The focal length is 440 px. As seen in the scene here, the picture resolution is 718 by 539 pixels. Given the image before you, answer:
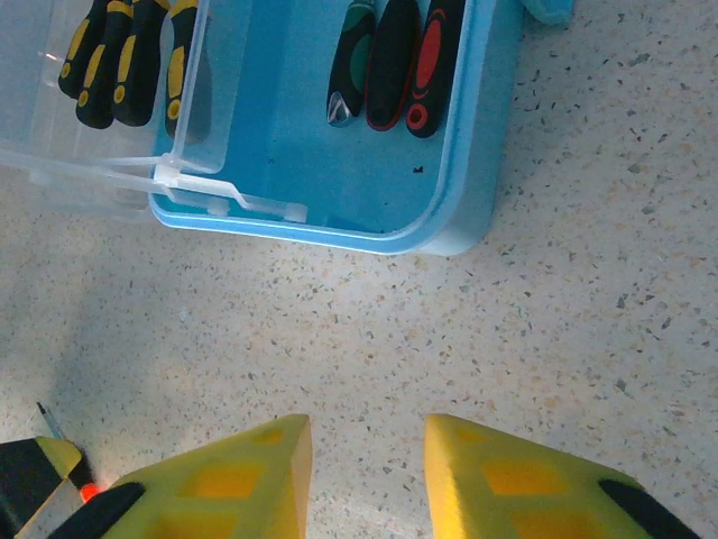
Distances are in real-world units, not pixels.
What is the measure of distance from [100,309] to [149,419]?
4.03 inches

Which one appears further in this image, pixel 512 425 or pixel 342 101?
pixel 342 101

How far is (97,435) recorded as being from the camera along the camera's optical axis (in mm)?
330

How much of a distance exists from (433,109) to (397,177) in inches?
1.46

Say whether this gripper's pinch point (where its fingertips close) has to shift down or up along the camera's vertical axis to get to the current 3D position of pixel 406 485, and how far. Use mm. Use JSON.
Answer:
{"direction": "down", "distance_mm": 65}

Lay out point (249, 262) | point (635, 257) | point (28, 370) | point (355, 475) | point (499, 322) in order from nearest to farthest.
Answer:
point (635, 257) → point (499, 322) → point (355, 475) → point (249, 262) → point (28, 370)

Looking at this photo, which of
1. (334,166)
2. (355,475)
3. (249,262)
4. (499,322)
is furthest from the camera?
(249,262)

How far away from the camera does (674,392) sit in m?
0.16

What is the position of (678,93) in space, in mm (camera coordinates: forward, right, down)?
(165, 121, -69)

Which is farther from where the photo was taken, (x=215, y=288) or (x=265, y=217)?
(x=215, y=288)

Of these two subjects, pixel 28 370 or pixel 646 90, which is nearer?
pixel 646 90

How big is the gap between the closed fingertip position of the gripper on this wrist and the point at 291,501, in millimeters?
26

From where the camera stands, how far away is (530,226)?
0.617 feet

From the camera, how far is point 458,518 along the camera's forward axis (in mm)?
63

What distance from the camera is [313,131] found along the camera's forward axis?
9.77 inches

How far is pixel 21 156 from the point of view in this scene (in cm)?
18.2

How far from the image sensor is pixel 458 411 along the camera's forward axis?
19.6cm

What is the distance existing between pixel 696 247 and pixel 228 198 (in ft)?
0.59

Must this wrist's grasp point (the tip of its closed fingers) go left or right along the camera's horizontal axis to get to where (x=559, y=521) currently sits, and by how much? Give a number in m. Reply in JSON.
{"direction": "right", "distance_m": 0.025}

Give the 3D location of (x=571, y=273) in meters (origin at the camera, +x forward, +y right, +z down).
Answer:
(0.178, 0.086, 0.000)

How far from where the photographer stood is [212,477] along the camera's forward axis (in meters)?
0.07

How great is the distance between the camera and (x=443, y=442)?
0.07m

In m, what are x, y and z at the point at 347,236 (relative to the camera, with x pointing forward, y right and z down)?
(0.149, -0.005, -0.013)

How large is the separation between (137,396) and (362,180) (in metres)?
0.23

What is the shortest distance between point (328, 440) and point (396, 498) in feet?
0.15

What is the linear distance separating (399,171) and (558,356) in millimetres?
112

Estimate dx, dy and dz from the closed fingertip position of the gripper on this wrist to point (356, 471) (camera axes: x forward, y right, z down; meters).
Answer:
(0.126, -0.004, 0.064)
